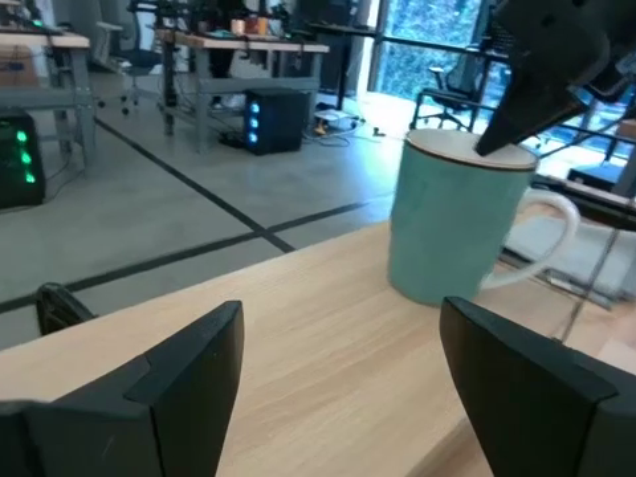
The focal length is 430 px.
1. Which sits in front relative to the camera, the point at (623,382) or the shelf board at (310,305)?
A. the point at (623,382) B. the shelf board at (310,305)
A. the point at (623,382)
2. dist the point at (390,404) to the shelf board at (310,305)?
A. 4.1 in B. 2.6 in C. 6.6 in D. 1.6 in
A. 4.1 in
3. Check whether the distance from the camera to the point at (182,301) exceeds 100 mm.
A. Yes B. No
A. Yes
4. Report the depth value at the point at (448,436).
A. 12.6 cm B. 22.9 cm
B. 22.9 cm
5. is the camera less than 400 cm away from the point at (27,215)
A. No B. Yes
B. Yes
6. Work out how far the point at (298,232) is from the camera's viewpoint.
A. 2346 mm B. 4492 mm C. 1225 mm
A. 2346 mm
